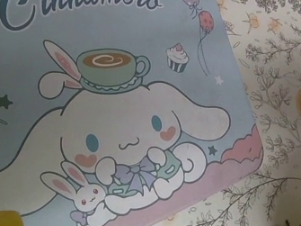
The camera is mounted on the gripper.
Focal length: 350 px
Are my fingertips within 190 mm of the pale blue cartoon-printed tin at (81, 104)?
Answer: yes
